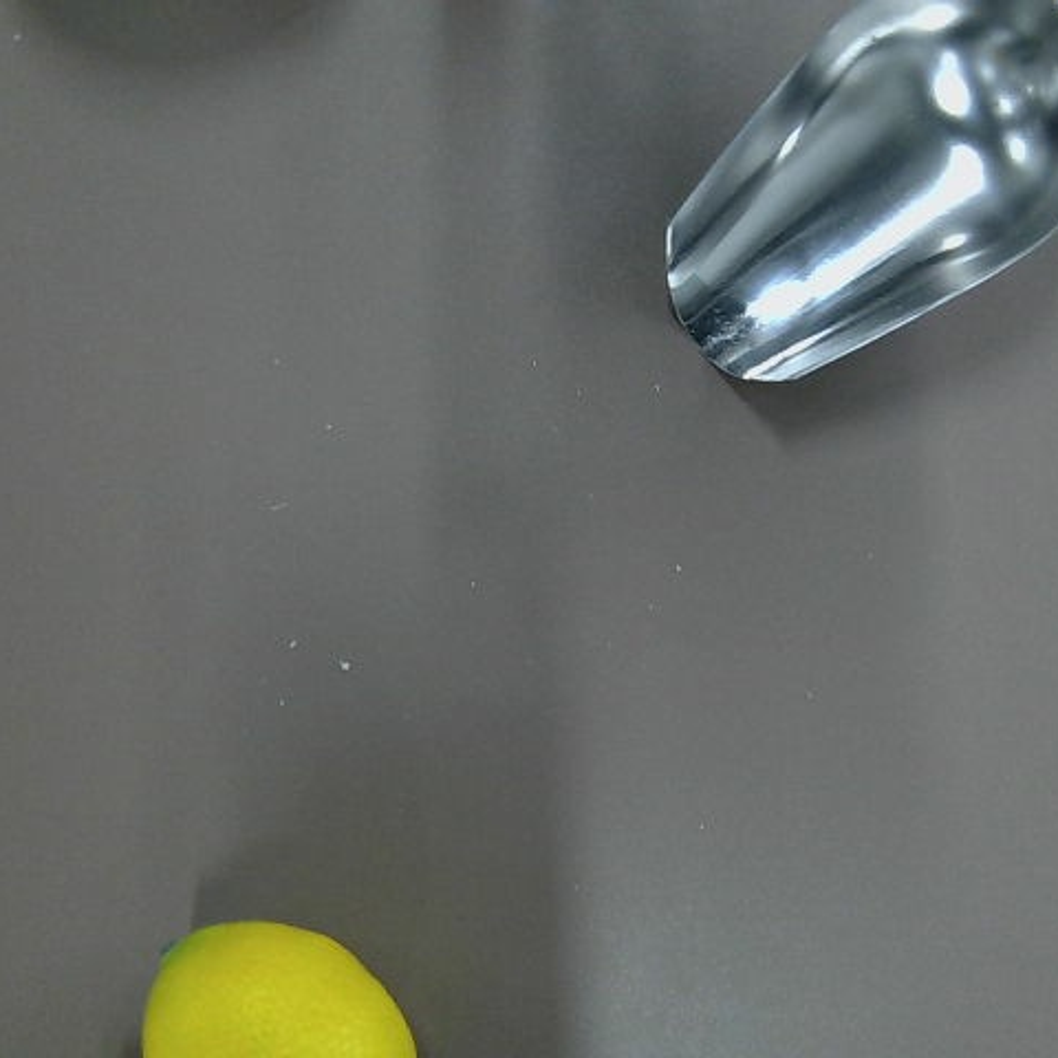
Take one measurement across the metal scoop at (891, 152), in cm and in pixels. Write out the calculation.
True span ≈ 9.5 cm
Endpoints: (795, 68), (1015, 261)
Apparent span = √((1015 - 795)² + (261 - 68)²) = 293 px
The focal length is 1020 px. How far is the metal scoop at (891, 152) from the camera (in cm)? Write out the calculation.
Distance from the camera = focal length × true span / apparent span = 1020 × 9.5 / 293 = 33.1 cm
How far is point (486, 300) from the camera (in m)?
0.356
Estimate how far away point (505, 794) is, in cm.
34.2
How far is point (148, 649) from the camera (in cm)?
35.0
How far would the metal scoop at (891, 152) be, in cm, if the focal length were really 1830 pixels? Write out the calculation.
Distance from the camera = focal length × true span / apparent span = 1830 × 9.5 / 293 = 59.3 cm
